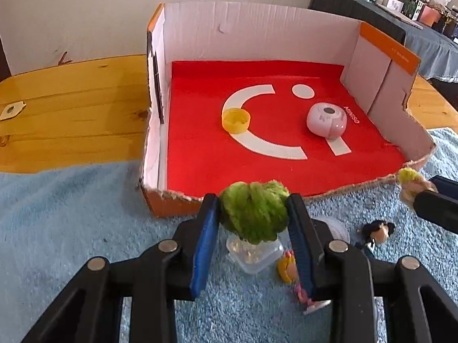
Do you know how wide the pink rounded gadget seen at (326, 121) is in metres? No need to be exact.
I'd say 0.05 m.
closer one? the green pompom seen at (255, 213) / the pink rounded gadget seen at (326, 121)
The nearer one is the green pompom.
